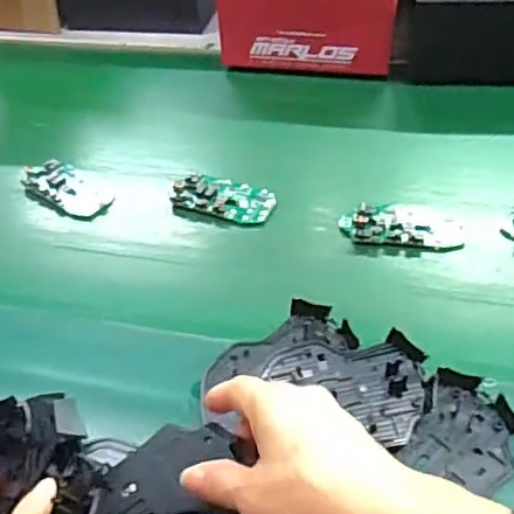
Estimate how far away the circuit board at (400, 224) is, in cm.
54.2
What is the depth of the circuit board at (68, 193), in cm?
61.0
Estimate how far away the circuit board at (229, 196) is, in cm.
58.5
